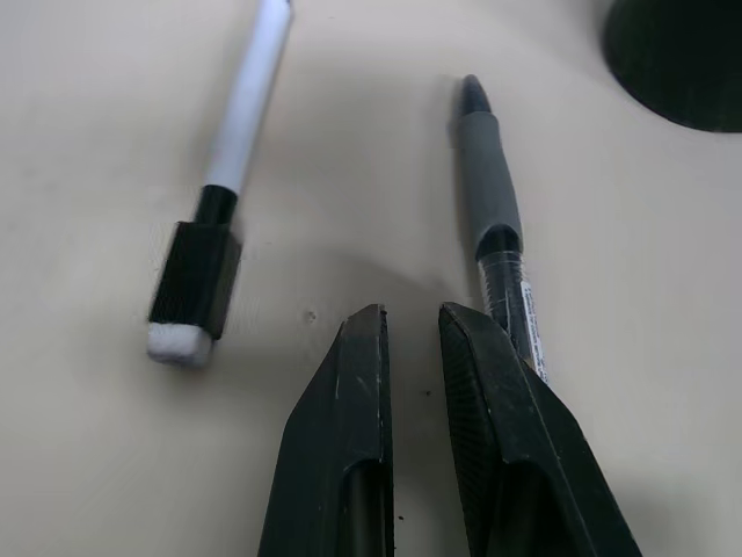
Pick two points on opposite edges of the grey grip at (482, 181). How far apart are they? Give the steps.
Physical size ≈ 1.1 cm
Opposite edges: (463, 185), (510, 176)
Apparent size = √((510 - 463)² + (185 - 176)²) = 48 px
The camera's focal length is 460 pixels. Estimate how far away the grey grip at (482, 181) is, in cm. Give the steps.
Depth = focal length · physical size / apparent size = 460 · 1.1 / 48 = 10.5 cm
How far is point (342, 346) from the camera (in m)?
0.079
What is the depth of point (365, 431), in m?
0.062
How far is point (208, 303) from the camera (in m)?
0.096
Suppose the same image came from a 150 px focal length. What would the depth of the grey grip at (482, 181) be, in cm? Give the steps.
Depth = focal length · physical size / apparent size = 150 · 1.1 / 48 = 3.4 cm
